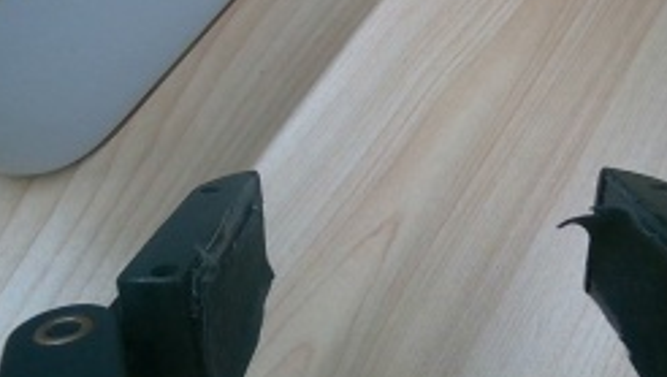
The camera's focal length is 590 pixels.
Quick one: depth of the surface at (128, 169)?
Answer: Approximately 0.201m.
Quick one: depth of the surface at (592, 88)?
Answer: Approximately 0.211m.
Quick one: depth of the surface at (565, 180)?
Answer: Approximately 0.197m.
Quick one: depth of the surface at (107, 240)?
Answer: Approximately 0.192m.
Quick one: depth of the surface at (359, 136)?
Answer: Approximately 0.205m.
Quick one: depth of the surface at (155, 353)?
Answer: Approximately 0.079m.
